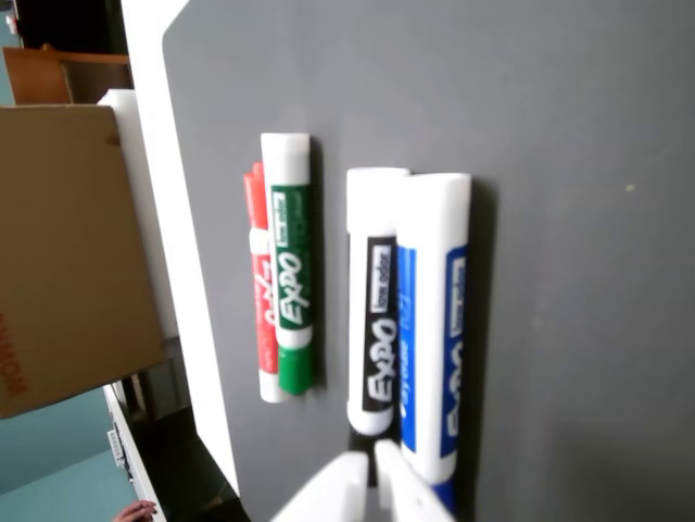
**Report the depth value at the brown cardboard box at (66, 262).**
22.5 inches

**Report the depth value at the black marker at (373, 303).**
4.6 inches

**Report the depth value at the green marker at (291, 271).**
6.3 inches

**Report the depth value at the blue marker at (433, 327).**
3.9 inches

